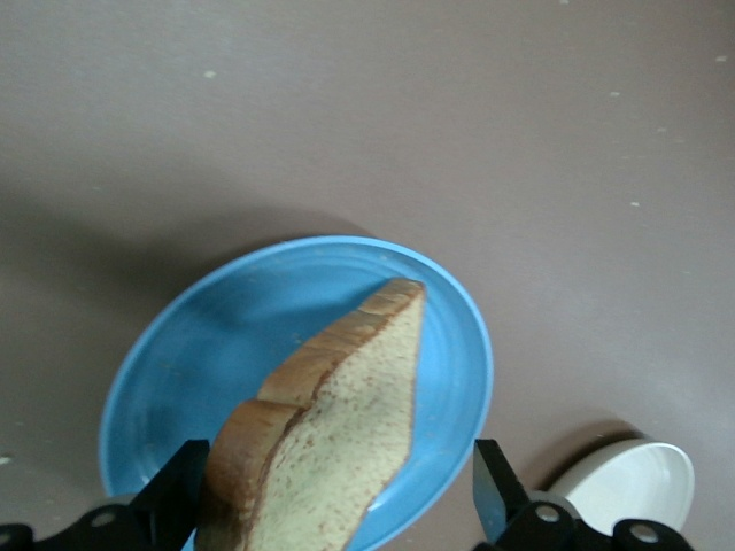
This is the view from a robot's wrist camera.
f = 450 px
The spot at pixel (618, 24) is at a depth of 0.245 m.
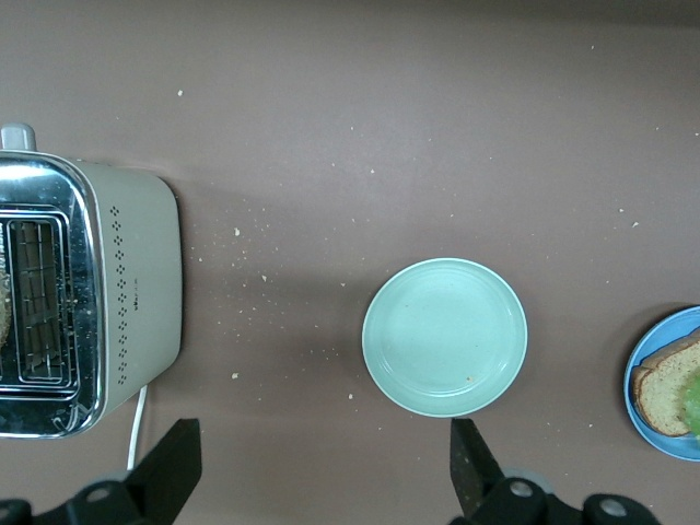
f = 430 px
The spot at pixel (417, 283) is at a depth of 0.514 m.
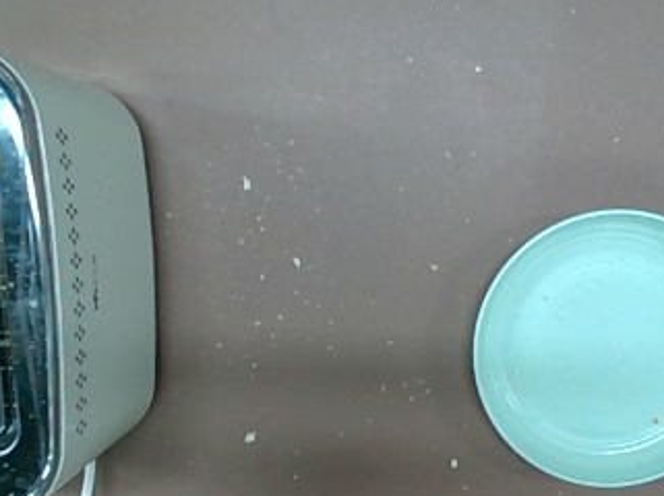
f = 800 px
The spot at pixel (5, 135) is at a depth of 0.407 m.
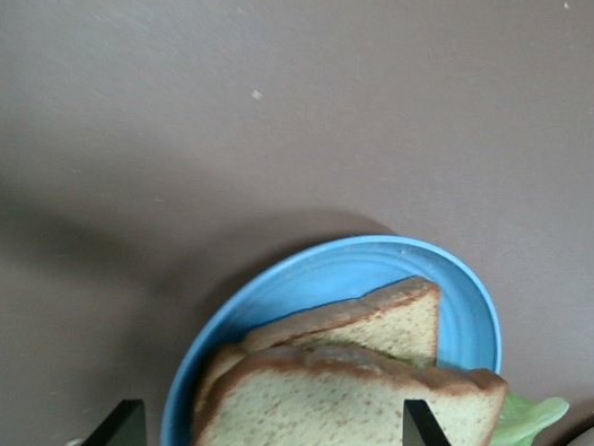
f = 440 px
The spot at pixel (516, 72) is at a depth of 0.239 m.
